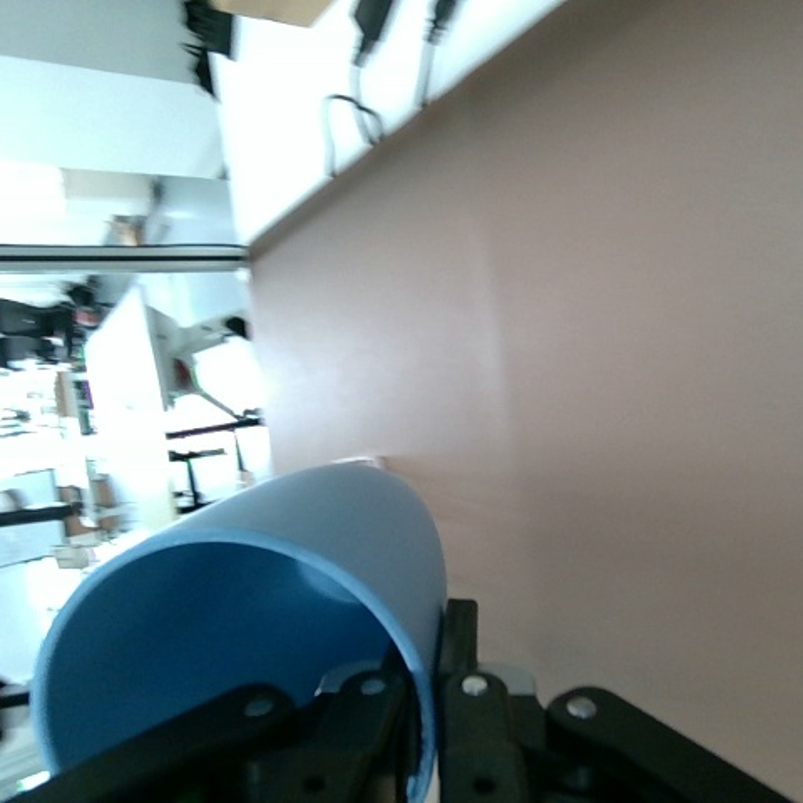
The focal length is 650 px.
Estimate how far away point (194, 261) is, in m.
1.24
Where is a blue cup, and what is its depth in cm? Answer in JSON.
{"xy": [286, 584], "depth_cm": 20.7}
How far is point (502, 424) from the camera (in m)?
0.71
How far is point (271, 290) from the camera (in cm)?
119.4
